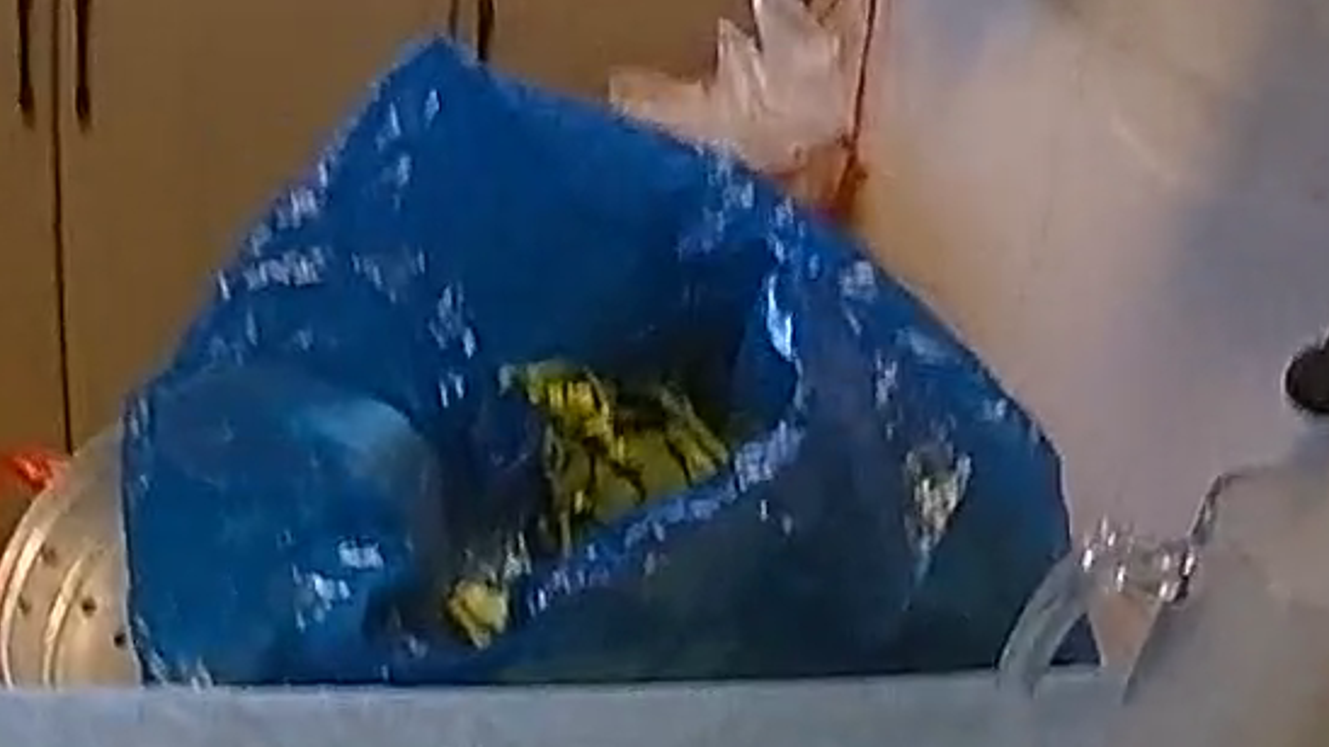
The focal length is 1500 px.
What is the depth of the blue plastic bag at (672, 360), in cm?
75.3
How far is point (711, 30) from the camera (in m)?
1.358
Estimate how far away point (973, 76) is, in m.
1.039
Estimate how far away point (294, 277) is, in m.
0.682
